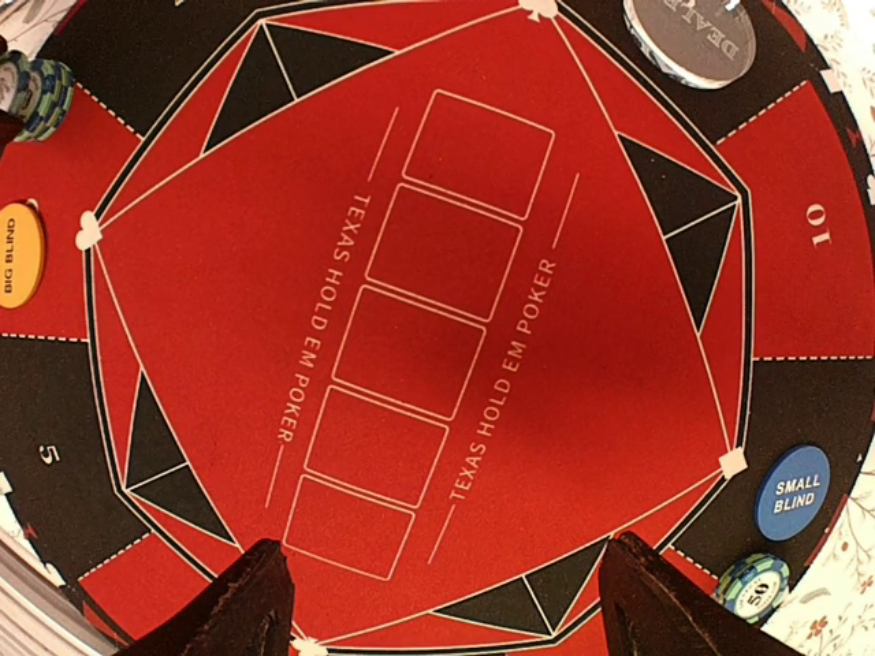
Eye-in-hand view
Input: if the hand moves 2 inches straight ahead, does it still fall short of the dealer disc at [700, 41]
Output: yep
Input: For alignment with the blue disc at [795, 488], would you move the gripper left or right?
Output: right
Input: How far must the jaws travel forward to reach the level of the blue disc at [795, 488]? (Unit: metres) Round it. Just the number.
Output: 0.05
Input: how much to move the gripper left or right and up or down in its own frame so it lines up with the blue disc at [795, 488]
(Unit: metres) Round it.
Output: 0.16 to the right / 0.05 down
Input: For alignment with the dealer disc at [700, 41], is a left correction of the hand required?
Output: nope
